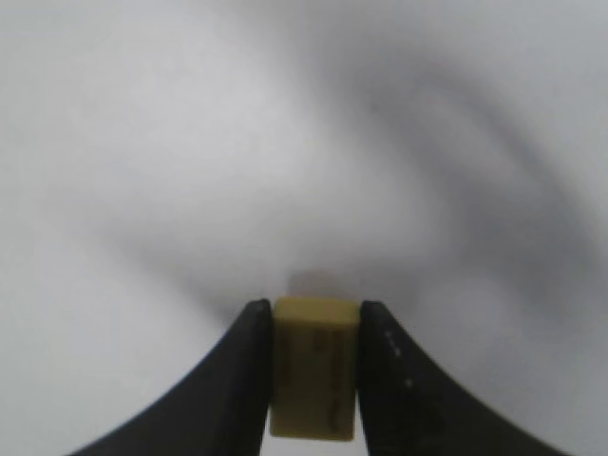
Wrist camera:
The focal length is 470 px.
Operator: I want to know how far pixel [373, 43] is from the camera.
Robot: Pixel [373, 43] lies at roughly 11.7 centimeters from the camera.
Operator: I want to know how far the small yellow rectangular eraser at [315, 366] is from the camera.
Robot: The small yellow rectangular eraser at [315, 366] lies at roughly 11.1 centimeters from the camera.
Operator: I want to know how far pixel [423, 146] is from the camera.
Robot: Pixel [423, 146] lies at roughly 12.3 centimeters from the camera.
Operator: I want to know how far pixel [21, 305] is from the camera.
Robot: Pixel [21, 305] lies at roughly 14.6 centimeters from the camera.
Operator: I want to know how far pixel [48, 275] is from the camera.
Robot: Pixel [48, 275] lies at roughly 14.2 centimeters from the camera.
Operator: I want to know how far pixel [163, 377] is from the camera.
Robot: Pixel [163, 377] lies at roughly 14.8 centimeters from the camera.
